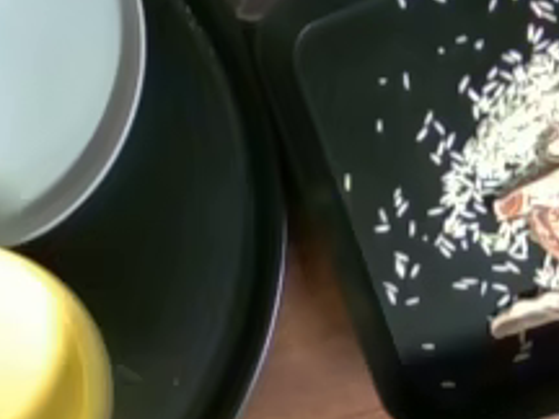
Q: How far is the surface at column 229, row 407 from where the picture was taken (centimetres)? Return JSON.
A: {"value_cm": 36.6}
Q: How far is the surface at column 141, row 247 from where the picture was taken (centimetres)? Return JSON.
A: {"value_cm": 38.1}
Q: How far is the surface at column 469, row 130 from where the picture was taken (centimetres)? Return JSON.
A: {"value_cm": 36.3}
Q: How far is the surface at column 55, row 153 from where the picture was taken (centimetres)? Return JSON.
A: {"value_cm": 38.3}
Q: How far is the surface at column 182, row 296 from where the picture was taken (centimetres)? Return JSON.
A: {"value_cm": 38.0}
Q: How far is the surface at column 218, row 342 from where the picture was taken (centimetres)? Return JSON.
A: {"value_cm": 37.8}
